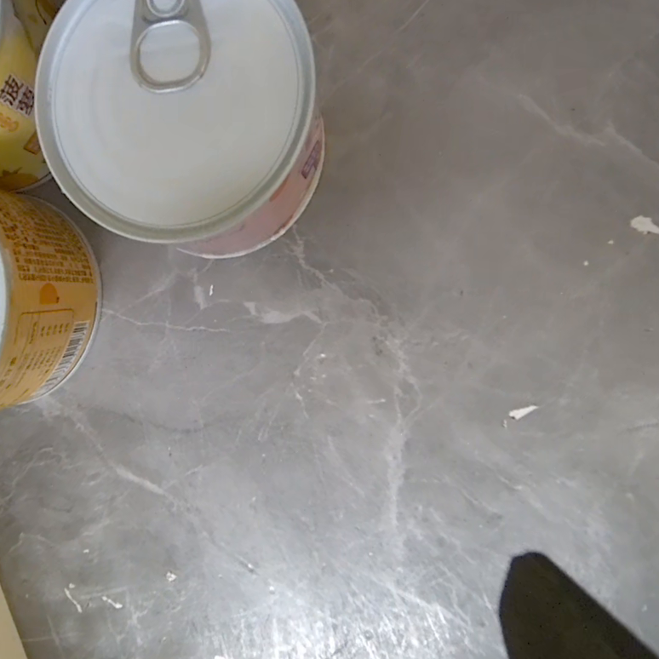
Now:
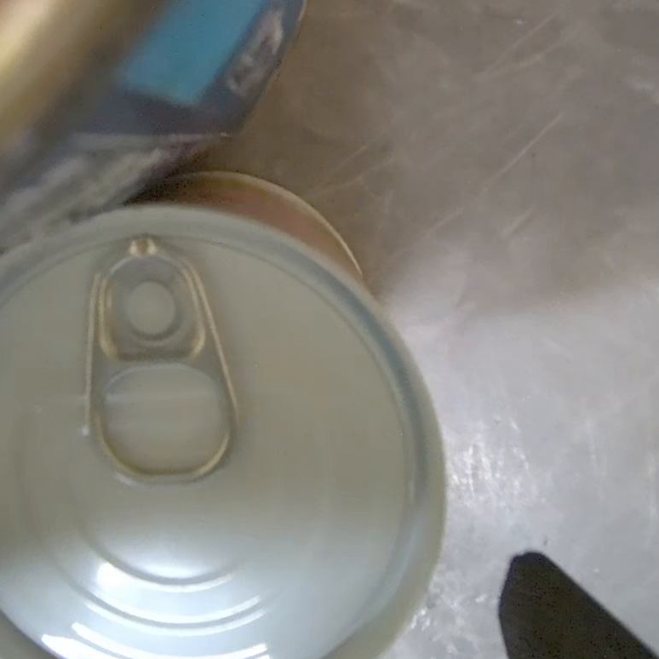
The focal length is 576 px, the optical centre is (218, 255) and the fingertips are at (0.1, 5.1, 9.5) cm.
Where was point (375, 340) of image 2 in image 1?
[281, 9]
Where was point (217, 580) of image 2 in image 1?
[193, 144]
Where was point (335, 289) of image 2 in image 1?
out of view
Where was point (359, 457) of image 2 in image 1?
[272, 71]
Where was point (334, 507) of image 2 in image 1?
[257, 97]
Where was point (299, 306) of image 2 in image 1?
out of view
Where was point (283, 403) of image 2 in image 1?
[232, 42]
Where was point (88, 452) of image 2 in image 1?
[128, 78]
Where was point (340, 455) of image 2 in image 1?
[263, 68]
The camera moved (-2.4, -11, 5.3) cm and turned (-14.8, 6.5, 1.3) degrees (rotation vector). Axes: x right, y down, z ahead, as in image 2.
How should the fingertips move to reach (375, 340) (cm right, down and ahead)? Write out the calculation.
In image 1: (281, 9)
Lens distortion: small
With the camera's turn undone = (281, 9) rotated by (14.8, -6.5, -1.3) degrees = (212, -192)
Parallax in y = -192 - 340 = -532 px
Pixels from centre = -192 - 255 = -447 px
Depth = (focal length * move down - pixels from centre * move ahead) / parallax = (576 * (-11) - (-447) * 5.3) / (-532) = (-6336 - (-2369.1)) / (-532) = -3966.9 / (-532) = 7.5 cm
Right of the camera = (x - centre x) * depth / focal length = (375 - 218) * 7.5 / 576 = 2.0 cm
Down from the camera = (y - centre y) * depth / focal length = (340 - 255) * 7.5 / 576 = 1.1 cm
From the fingertips = (right, down, depth) - fingertips = (2.0, 1.1, 7.5) - (0.1, 5.1, 9.5) = (1.9, -4.0, -2.0) cm
Between the fingers? no
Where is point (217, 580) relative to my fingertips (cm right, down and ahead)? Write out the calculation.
In image 1: (193, 144)
Lens distortion: small
With the camera's turn undone = (193, 144) rotated by (14.8, -6.5, -1.3) degrees = (117, -24)
Parallax in y = -24 - 580 = -604 px
Pixels from centre = -24 - 255 = -279 px
Depth = (focal length * move down - pixels from centre * move ahead) / parallax = (576 * (-11) - (-279) * 5.3) / (-604) = (-6336 - (-1478.7)) / (-604) = -4857.3 / (-604) = 8.0 cm
Right of the camera: about 0.0 cm
Down from the camera: about 4.2 cm
From the fingertips = (right, down, depth) - fingertips = (0.0, 4.2, 8.0) - (0.1, 5.1, 9.5) = (-0.1, -0.9, -1.5) cm
Between the fingers? maybe
